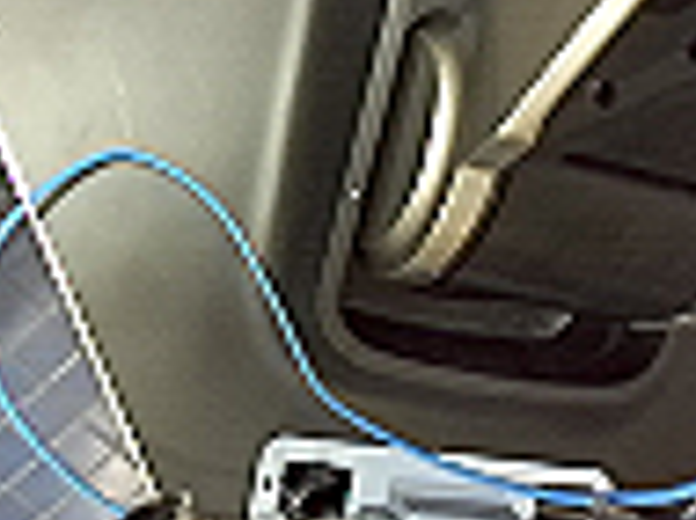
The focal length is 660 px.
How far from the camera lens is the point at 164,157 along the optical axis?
31.9 cm

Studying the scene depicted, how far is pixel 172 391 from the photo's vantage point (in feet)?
1.09

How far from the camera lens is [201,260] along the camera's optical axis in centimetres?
33.0

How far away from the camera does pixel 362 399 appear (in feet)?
1.19

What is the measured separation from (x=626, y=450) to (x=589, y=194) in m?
0.22

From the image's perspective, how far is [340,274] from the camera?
1.058ft

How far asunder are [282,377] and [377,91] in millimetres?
155

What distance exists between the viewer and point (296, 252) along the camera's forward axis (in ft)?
1.12

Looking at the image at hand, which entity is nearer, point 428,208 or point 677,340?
point 428,208

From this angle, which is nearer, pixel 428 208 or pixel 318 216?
pixel 428 208

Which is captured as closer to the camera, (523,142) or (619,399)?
(523,142)

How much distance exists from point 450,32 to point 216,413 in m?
0.22

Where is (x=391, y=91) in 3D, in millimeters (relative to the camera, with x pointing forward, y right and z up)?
(315, 20, 79)

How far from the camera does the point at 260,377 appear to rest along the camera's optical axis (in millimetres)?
346

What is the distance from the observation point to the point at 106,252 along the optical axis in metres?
0.31

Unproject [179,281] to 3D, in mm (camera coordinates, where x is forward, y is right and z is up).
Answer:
(328, -86, -11)

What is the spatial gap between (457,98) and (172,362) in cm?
18.8

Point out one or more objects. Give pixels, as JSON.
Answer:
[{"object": "loose blue cable", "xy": [245, 252]}]
